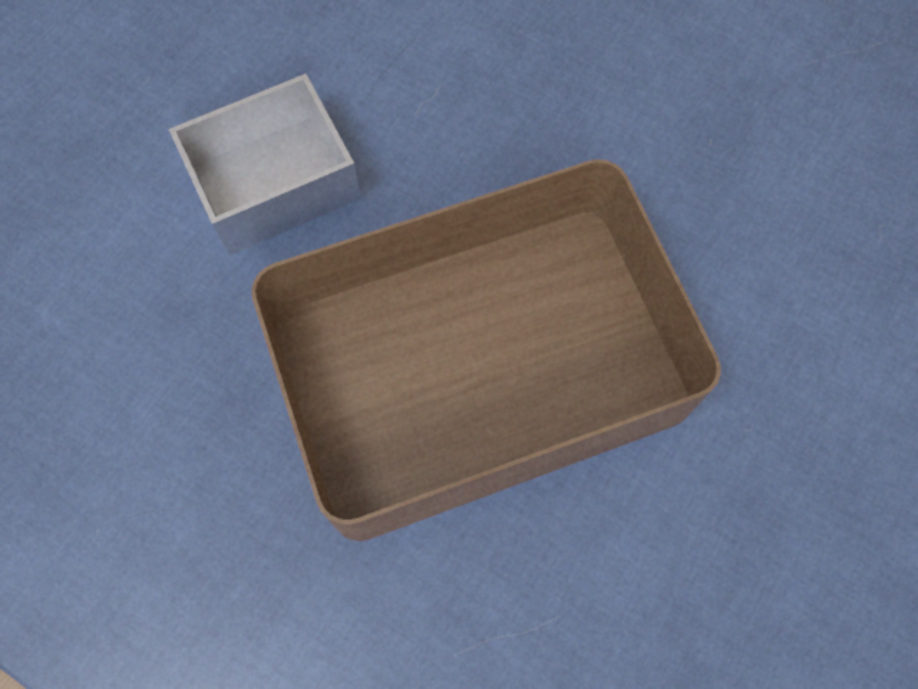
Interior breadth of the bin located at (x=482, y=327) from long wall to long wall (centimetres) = 11
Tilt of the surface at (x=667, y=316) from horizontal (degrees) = 90
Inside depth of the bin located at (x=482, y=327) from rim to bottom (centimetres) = 4
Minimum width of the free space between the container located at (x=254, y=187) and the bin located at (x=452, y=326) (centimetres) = 4
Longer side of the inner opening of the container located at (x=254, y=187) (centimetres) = 6
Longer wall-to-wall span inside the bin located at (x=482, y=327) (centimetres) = 16
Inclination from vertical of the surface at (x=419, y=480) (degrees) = 90
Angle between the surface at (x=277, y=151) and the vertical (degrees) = 90
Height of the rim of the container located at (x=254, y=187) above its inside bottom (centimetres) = 3
